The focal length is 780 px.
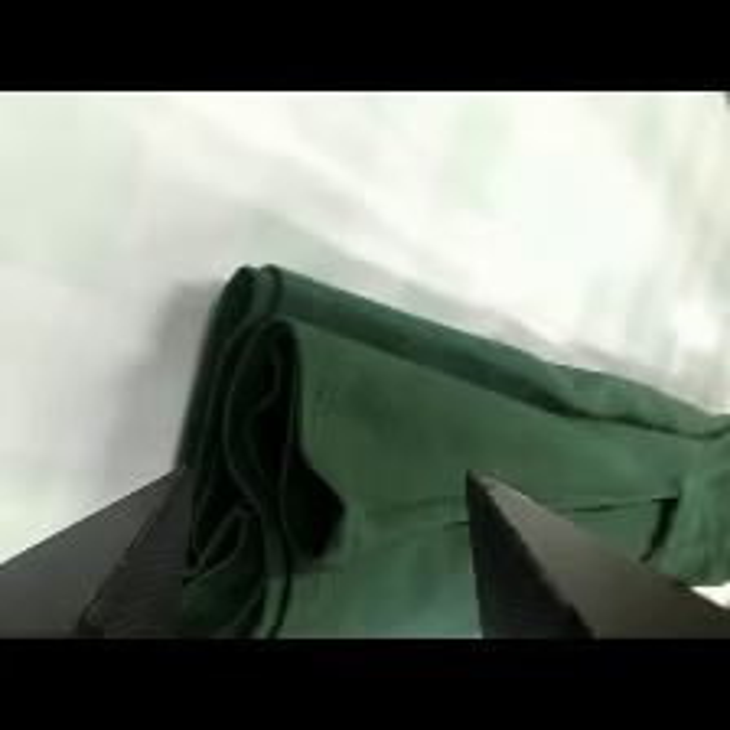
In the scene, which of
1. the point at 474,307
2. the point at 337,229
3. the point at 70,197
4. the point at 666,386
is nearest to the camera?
the point at 70,197

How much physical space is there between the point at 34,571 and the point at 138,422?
123 mm

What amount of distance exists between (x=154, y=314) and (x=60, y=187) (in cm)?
4.0

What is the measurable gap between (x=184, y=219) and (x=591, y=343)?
0.29 m

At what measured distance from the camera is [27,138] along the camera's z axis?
6.40 inches

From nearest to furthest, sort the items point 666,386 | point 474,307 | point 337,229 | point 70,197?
point 70,197, point 337,229, point 474,307, point 666,386

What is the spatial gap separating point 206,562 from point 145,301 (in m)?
0.07

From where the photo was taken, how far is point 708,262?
1.874 ft

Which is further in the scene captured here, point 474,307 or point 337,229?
point 474,307

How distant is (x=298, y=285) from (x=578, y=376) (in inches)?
8.73

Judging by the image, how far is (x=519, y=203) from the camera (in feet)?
1.08

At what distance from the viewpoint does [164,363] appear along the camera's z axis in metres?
0.20

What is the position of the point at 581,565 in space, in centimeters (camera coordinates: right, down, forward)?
(2.7, 2.1, 8.8)

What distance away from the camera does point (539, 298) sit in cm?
36.7

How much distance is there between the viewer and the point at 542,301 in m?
0.37

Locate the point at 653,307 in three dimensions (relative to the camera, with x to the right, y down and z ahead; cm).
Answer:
(20.0, -4.4, 49.9)

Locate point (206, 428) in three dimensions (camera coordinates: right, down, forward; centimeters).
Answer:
(-3.6, 1.4, 21.1)

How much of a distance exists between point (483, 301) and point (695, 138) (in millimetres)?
252

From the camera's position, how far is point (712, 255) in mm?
574

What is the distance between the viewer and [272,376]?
0.21 m

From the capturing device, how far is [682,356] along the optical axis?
22.70 inches

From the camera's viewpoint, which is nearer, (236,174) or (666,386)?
(236,174)
